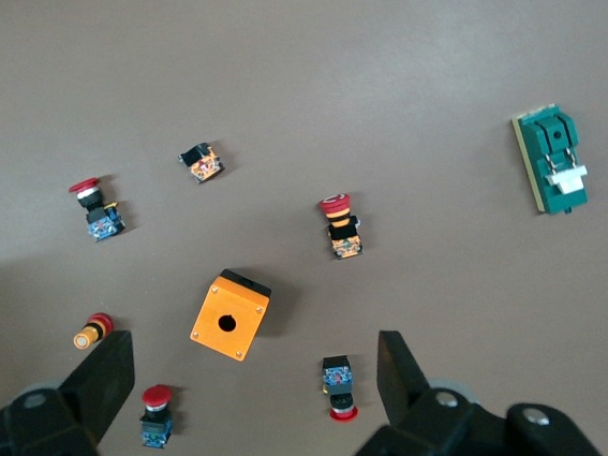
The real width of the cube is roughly 72 mm.
